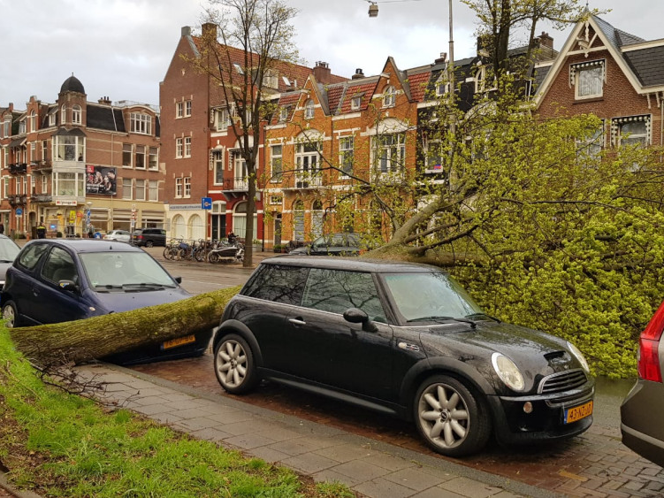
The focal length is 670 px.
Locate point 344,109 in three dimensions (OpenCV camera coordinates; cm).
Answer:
(79, -912, 4387)

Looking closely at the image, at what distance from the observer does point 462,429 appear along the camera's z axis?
210 inches

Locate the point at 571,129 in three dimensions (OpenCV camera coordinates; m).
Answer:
(3.79, -1.89, 10.82)

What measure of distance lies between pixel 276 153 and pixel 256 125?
47.4 ft

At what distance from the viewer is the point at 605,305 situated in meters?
7.69

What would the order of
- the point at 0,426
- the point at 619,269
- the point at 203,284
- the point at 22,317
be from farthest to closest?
the point at 203,284 → the point at 22,317 → the point at 619,269 → the point at 0,426

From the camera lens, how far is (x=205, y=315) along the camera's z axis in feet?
29.4

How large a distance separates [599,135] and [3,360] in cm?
1034

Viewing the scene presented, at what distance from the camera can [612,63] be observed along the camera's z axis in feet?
104

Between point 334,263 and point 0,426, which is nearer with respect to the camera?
point 0,426

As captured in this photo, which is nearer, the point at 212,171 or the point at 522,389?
the point at 522,389

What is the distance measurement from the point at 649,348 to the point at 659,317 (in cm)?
22

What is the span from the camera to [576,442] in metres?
5.96

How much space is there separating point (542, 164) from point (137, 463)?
716 centimetres

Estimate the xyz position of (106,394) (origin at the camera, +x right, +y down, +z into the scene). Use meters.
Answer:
(-2.30, 1.49, 6.73)

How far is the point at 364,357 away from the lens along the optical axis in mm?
6006

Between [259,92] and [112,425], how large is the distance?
91.4ft

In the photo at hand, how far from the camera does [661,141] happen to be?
27.5 metres

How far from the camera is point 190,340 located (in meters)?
9.13

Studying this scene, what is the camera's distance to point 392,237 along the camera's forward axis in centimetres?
1125

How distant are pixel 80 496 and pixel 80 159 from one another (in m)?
66.7

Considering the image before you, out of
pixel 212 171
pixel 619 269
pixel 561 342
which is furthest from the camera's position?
pixel 212 171
